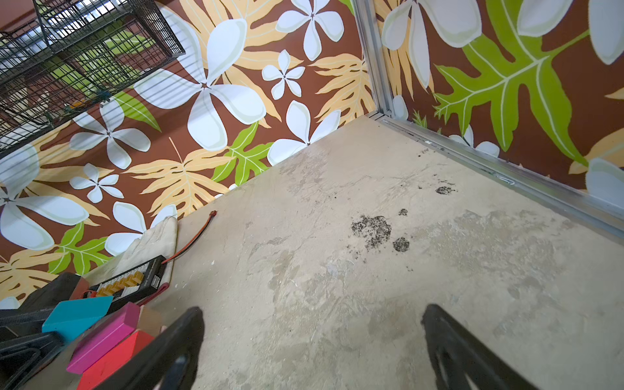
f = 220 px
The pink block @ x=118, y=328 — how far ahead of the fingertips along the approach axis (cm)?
8.0 centimetres.
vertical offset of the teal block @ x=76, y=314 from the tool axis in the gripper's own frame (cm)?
10.3 centimetres down.
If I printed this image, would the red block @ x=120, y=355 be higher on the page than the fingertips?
No.
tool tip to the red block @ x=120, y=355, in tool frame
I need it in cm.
18.4 centimetres left, 13.9 centimetres down, 6.4 centimetres forward.
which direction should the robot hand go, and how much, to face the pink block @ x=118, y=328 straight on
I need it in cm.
19.2 centimetres left, 12.4 centimetres down.
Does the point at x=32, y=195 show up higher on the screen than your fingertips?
Yes.
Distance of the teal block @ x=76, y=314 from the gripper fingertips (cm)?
25.7 centimetres.
